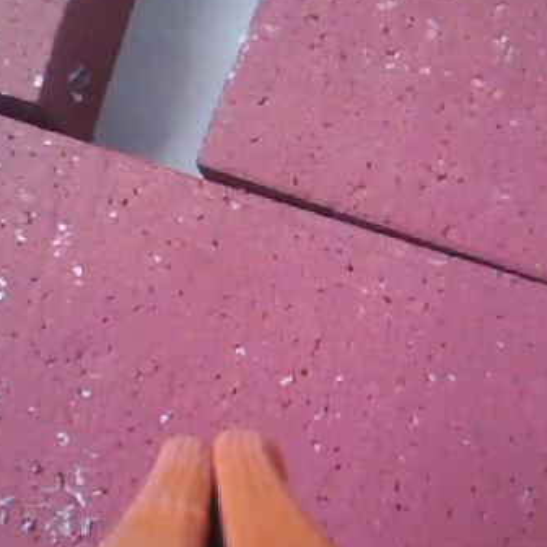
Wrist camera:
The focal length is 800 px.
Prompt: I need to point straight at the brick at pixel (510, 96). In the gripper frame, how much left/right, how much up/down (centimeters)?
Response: 7.5 centimeters right, 4.5 centimeters up

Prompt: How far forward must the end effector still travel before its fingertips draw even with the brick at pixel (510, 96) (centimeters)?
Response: 10.4 centimeters

